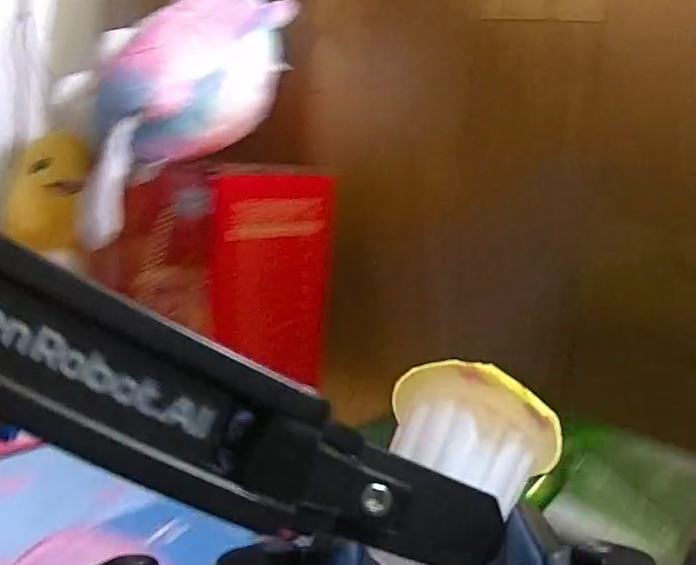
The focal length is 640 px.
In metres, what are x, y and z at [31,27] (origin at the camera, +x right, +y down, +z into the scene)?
(-0.433, -0.352, 0.760)

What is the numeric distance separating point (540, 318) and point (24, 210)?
0.446m

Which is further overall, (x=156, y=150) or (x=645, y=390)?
(x=156, y=150)

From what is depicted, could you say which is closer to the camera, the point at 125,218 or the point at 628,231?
the point at 628,231

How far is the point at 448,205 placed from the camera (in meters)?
0.440

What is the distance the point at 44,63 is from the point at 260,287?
23.23 inches

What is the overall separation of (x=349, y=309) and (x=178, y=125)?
0.193 metres

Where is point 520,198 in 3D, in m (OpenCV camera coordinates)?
(0.108, -0.055, 0.403)

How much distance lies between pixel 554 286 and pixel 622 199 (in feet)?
0.239

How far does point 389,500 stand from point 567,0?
0.365 meters

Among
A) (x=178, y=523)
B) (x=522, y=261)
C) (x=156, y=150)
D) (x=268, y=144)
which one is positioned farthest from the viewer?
(x=268, y=144)

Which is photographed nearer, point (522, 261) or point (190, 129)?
point (522, 261)

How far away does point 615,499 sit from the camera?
30.1 cm

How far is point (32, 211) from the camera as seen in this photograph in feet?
1.747

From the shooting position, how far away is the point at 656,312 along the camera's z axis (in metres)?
0.356

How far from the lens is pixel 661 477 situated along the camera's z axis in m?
0.303

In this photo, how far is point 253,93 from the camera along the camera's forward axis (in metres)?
0.479

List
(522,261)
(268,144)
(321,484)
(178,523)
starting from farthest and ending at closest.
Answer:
(268,144) > (522,261) > (178,523) > (321,484)

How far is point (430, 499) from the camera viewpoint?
99mm

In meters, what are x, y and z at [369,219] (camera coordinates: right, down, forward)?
(0.016, -0.047, 0.486)

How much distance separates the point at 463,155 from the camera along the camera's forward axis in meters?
0.427

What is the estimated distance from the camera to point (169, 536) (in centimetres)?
34.3

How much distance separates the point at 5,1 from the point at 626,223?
0.802 metres
